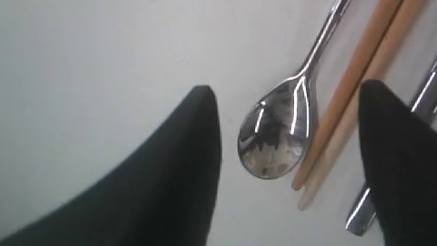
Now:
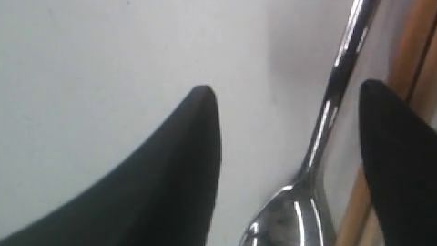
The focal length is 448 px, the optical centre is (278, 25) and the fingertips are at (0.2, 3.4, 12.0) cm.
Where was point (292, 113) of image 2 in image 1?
[301, 23]
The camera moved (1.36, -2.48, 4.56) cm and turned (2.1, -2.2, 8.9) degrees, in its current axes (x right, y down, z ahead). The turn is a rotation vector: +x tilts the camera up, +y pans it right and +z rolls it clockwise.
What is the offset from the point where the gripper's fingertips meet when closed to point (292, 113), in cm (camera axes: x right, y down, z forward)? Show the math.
Match in image 1: (301, 23)
Lens distortion: small
With the camera's turn undone = (301, 23) rotated by (-2.1, 2.2, -8.9) degrees = (319, 34)
Disparity in y = 34 - 113 = -79 px
Pixels from centre = 34 - 25 = 9 px
Depth = (focal length * move down - pixels from centre * move ahead) / disparity = (448 * (-2.48) - 9 * 4.56) / (-79) = (-1111.04 - 41.04) / (-79) = -1152.08 / (-79) = 14.6 cm
Right of the camera = (x - centre x) * depth / focal length = (292 - 278) * 14.6 / 448 = 0.5 cm
Down from the camera = (y - centre y) * depth / focal length = (113 - 25) * 14.6 / 448 = 2.9 cm
Offset = (right, down, depth) - fingertips = (0.5, 2.9, 14.6) - (0.2, 3.4, 12.0) = (0.3, -0.5, 2.6) cm
Between the fingers? no
